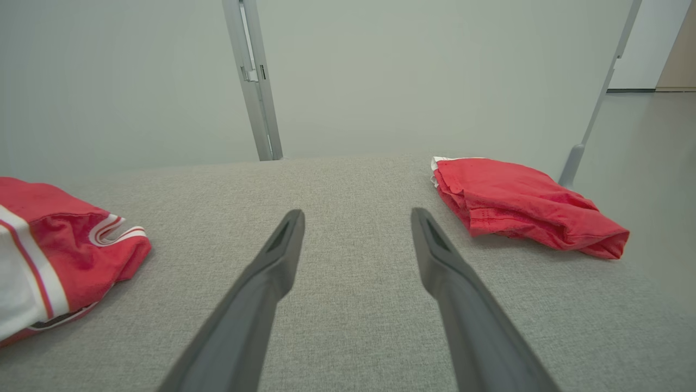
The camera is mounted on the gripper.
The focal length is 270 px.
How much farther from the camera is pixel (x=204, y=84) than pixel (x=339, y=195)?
10.7 in
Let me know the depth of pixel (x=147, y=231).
12.4 in
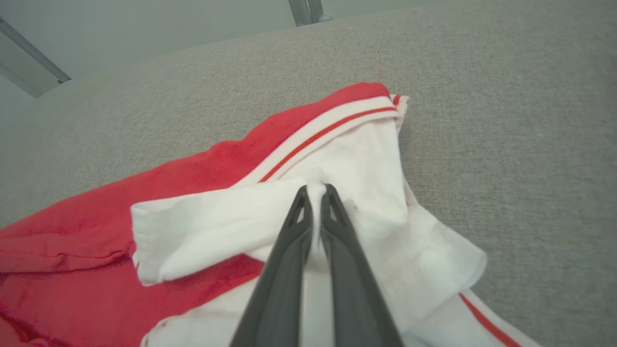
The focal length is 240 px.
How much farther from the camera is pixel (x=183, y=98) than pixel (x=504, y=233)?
5.3 in
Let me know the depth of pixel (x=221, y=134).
7.5 in
